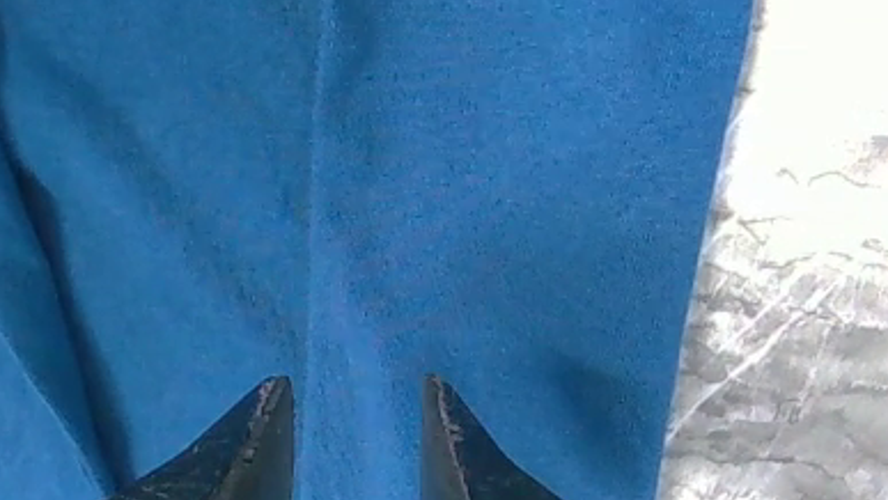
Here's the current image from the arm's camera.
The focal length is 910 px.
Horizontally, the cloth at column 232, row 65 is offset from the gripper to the left.
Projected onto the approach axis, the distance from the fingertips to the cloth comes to 2.9 inches.
